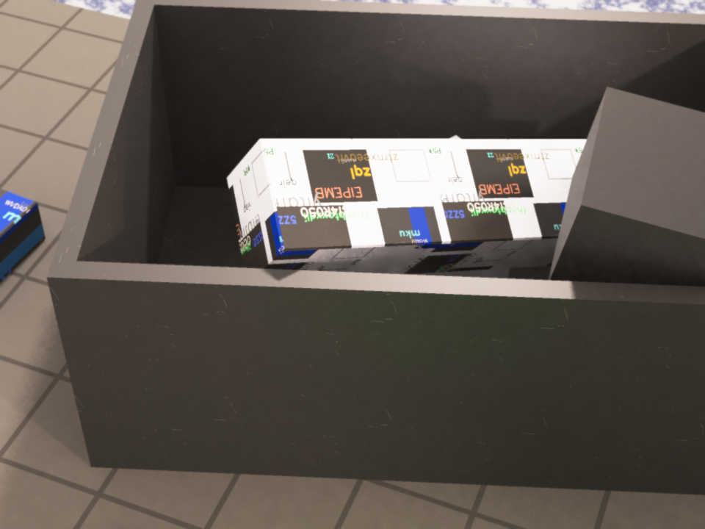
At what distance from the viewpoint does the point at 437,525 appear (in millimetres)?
520

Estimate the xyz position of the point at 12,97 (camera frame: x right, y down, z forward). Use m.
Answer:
(-0.207, -0.102, 0.737)

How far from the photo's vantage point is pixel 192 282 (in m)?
0.46

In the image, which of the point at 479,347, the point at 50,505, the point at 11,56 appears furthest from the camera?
the point at 11,56

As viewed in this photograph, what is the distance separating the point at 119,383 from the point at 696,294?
0.23 meters

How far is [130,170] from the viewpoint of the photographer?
554 millimetres

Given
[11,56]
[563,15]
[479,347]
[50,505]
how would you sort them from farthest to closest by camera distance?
[11,56] > [563,15] > [50,505] > [479,347]

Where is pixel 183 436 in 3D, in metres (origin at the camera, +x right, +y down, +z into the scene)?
(-0.073, 0.074, 0.522)

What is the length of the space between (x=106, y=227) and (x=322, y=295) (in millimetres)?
111

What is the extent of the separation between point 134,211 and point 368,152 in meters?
0.13

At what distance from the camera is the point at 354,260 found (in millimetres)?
488

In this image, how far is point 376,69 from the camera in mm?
613

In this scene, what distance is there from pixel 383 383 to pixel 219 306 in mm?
77

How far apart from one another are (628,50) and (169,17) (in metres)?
0.23

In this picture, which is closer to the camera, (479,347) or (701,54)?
(479,347)

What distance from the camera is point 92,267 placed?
0.46 metres

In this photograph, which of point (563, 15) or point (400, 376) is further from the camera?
point (563, 15)

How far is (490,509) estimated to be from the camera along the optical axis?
527 millimetres

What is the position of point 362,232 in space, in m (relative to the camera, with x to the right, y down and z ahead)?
(0.004, -0.013, 0.476)

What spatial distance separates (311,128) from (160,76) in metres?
0.08

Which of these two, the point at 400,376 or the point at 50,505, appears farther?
the point at 50,505

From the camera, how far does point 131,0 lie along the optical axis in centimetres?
240.9

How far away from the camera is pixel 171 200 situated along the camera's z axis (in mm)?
663
